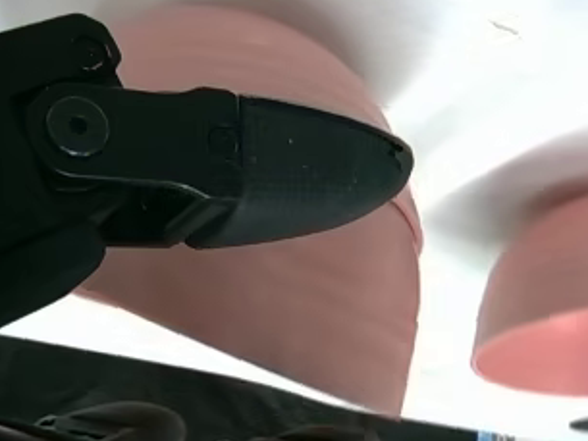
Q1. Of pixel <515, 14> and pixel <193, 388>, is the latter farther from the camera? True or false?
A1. true

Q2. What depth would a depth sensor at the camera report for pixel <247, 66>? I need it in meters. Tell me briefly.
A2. Estimated at 0.182 meters.

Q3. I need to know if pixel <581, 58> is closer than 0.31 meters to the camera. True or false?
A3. true

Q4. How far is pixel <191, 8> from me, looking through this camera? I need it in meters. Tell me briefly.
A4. Depth: 0.205 meters.

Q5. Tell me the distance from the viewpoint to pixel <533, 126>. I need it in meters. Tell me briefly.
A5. About 0.268 meters from the camera.

